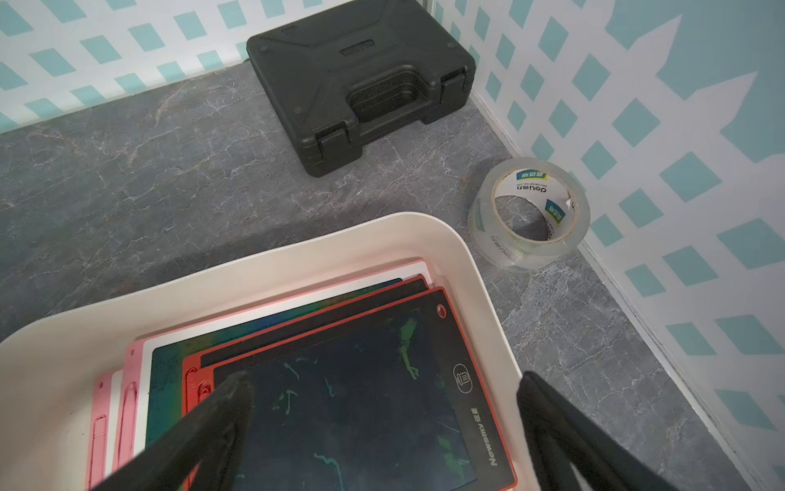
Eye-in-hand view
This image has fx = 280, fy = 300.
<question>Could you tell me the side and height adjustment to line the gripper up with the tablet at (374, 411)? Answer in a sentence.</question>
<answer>Jog 1.1cm to the left and 12.4cm down.</answer>
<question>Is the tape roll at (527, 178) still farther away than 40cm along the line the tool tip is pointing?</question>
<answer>no</answer>
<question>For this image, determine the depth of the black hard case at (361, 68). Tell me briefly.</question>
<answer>Approximately 32.2cm.</answer>
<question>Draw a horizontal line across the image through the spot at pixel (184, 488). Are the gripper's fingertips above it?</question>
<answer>Yes.</answer>
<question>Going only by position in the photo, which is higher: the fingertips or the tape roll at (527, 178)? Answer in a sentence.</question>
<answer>In the photo, the tape roll at (527, 178) appears higher than the fingertips.</answer>
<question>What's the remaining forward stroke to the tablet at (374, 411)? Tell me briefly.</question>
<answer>Something like 7.6cm.</answer>
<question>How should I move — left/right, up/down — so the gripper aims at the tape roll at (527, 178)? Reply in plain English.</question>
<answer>15.0cm to the right and 1.0cm up to line up with the tape roll at (527, 178).</answer>
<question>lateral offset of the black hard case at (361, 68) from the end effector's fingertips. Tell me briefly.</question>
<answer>Should be 3.3cm to the left.</answer>
